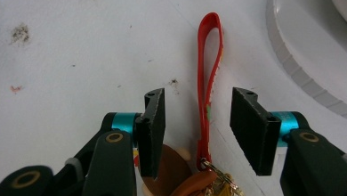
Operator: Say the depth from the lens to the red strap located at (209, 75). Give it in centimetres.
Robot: approx. 14.5 cm
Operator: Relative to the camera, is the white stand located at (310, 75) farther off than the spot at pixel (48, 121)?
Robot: no
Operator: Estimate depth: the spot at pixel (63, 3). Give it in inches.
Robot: approx. 7.4 in
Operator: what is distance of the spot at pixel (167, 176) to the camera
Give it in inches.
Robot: approx. 4.2 in
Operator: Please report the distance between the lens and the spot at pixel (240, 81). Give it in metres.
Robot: approx. 0.140 m
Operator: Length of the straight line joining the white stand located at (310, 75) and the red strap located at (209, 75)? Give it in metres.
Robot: approx. 0.065 m
